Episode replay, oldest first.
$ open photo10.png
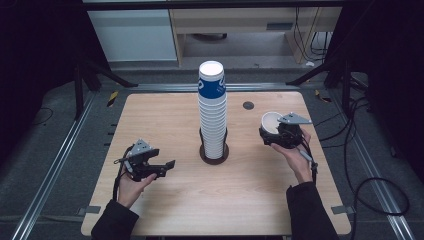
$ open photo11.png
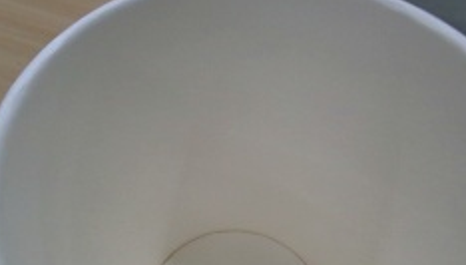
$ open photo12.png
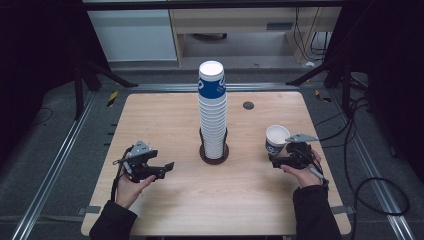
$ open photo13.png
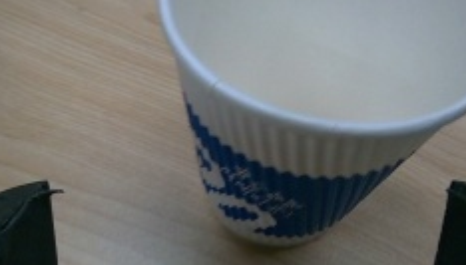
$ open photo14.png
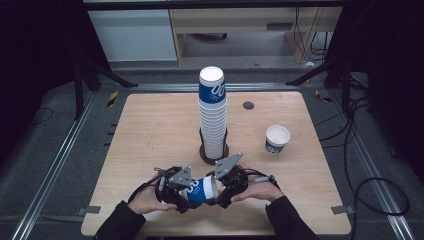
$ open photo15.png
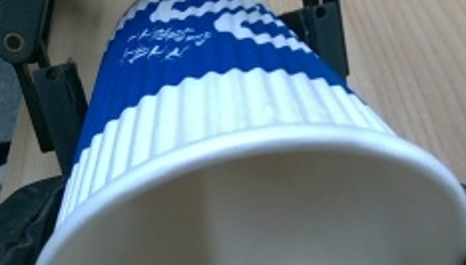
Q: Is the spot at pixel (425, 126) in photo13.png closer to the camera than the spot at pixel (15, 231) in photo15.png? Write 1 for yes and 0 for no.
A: 0
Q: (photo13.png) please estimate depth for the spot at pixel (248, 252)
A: 6.3 inches
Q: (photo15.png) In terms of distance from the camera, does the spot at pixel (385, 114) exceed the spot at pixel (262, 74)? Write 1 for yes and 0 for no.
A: 1
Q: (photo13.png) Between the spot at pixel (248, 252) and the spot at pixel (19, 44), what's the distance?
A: 6.1 inches
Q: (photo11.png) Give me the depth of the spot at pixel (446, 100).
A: 3.4 inches
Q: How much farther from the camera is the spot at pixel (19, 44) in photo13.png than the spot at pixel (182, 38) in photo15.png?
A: 5.2 inches
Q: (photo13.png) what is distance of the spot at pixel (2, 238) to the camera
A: 2.6 inches
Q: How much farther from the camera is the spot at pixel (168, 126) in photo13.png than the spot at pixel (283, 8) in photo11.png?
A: 3.7 inches
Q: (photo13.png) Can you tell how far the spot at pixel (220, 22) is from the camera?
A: 5.2 inches
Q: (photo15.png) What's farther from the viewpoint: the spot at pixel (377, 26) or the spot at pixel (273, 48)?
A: the spot at pixel (377, 26)
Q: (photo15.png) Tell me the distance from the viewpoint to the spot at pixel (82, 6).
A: 10.8 inches
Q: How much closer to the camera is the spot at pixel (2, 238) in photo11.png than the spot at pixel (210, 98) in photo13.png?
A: 1.4 inches
